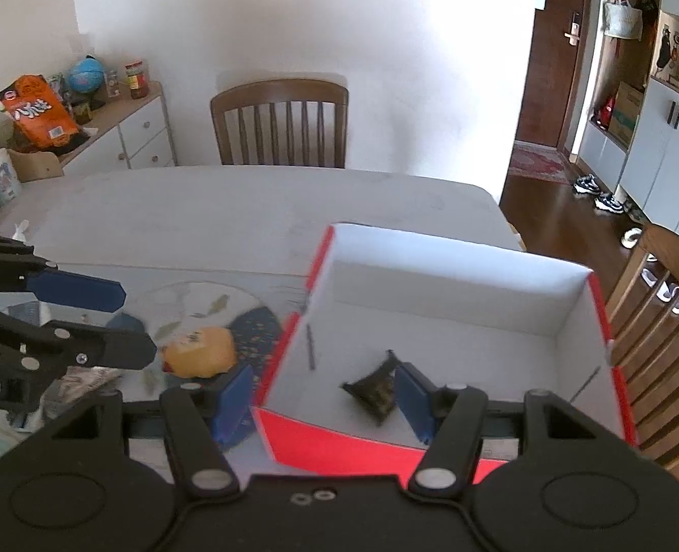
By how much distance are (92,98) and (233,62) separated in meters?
0.56

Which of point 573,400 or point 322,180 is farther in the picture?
point 322,180

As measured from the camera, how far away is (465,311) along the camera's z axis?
1.335 ft

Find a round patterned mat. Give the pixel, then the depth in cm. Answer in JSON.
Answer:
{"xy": [212, 311], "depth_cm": 43.5}

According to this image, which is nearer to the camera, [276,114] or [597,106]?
[276,114]

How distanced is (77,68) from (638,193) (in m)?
2.95

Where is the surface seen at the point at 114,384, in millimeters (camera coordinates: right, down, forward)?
(-245, 118, 351)

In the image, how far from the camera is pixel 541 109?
8.273 feet

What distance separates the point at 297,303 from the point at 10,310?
378 millimetres

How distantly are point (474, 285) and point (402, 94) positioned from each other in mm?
1008

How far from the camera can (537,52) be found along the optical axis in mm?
2206

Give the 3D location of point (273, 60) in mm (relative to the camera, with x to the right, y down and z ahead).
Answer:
(-216, -725, 1118)

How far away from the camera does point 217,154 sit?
1372mm

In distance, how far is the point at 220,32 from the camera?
1043mm

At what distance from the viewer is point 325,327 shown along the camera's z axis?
1.339 ft

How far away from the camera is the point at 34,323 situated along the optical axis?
34.9cm

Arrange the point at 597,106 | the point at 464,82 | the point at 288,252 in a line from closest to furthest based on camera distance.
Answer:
the point at 288,252 → the point at 464,82 → the point at 597,106

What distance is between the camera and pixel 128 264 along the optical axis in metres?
0.50

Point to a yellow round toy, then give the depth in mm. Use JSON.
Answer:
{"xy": [201, 354], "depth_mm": 340}
